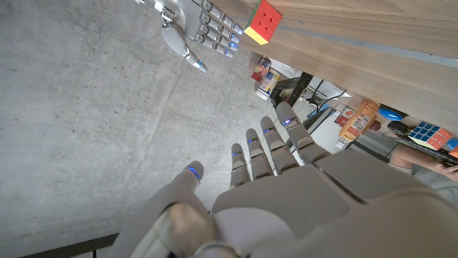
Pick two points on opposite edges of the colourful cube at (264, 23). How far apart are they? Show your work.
Real span ≈ 5.8 cm
Opposite edges: (251, 16), (275, 29)
Span in pixels = sqrt((275 - 251)^2 + (29 - 16)^2) = 27 px
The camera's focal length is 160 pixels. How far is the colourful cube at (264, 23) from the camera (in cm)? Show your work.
Depth = focal length * real span / span in pixels = 160 * 5.8 / 27 = 34.4 cm
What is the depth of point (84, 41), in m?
0.60
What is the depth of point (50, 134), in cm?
67.2
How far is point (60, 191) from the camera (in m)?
0.81
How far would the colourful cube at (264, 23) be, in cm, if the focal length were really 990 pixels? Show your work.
Depth = focal length * real span / span in pixels = 990 * 5.8 / 27 = 212.7 cm
